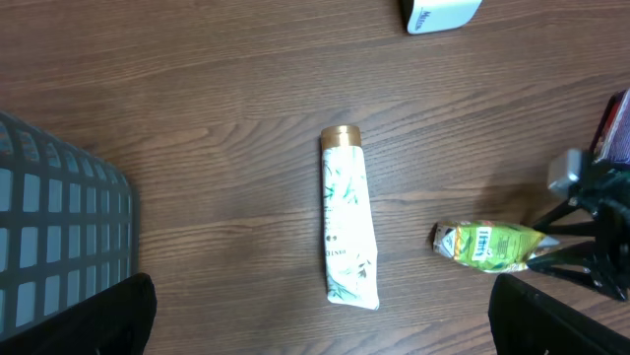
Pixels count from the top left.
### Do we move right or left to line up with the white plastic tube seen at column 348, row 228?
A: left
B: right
B

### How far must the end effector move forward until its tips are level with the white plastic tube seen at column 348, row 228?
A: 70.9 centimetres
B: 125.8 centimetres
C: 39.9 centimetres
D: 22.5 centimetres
D

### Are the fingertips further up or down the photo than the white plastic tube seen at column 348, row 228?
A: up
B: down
B

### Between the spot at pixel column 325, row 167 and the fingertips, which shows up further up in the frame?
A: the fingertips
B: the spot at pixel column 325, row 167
B

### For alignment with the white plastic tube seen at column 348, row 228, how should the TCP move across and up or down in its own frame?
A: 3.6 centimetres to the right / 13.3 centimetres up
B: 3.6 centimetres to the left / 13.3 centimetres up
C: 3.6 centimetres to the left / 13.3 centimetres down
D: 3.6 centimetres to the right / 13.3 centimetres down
D

